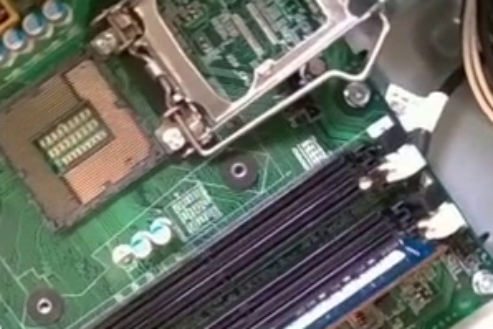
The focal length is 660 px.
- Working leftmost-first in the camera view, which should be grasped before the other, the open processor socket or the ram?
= the open processor socket
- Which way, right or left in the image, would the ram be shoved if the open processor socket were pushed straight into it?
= right
